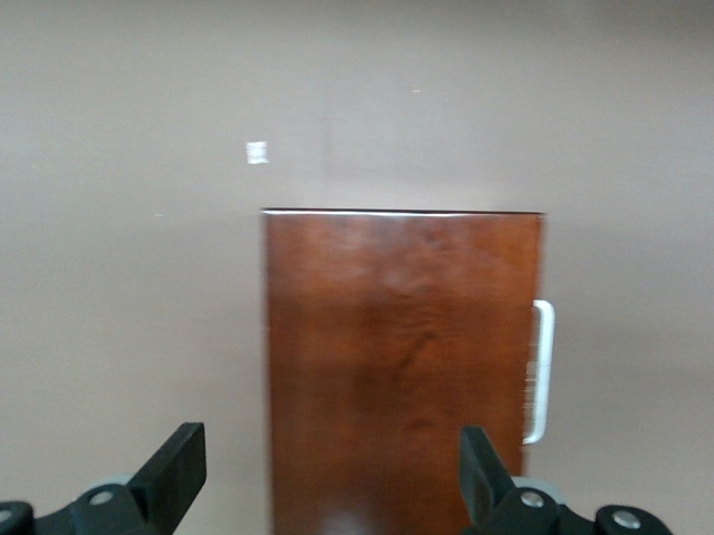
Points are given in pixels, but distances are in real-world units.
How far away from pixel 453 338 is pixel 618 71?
0.443 m

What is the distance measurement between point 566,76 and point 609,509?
0.604 metres

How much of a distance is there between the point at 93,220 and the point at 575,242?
0.678m

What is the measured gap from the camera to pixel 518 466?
42.5 cm

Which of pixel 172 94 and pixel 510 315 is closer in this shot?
pixel 510 315

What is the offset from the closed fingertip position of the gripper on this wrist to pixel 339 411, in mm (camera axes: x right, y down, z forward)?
(-10, 73, 255)

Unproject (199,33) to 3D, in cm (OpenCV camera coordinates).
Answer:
(-21.4, -31.7, 57.0)

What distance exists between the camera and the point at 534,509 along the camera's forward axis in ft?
0.325

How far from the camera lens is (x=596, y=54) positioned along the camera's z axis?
0.562 meters

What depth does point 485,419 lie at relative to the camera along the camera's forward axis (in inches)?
16.44

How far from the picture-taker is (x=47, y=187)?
1.981ft

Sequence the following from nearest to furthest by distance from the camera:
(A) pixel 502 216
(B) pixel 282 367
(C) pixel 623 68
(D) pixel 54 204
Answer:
(A) pixel 502 216, (B) pixel 282 367, (C) pixel 623 68, (D) pixel 54 204

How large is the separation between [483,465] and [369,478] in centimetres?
34.5

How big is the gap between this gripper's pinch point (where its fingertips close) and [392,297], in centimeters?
24.4

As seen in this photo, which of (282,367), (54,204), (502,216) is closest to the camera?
(502,216)

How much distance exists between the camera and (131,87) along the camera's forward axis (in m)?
0.582

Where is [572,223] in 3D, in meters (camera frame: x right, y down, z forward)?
(0.293, -0.068, 0.594)

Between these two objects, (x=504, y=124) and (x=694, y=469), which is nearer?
(x=504, y=124)

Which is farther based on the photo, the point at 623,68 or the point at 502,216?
the point at 623,68

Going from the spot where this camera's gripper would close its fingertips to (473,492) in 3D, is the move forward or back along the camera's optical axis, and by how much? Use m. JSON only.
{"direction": "back", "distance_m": 0.035}

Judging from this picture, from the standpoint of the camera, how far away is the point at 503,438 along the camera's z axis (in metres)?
0.420

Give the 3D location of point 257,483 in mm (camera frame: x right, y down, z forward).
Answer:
(-159, 325, 661)

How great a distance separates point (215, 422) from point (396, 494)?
0.334 metres

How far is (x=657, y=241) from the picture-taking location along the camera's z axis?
0.595m

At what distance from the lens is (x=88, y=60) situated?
1.897ft

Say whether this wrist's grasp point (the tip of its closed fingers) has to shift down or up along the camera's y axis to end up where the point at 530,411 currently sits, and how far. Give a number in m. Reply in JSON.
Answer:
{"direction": "down", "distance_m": 0.074}

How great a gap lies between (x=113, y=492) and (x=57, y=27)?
2.268 feet
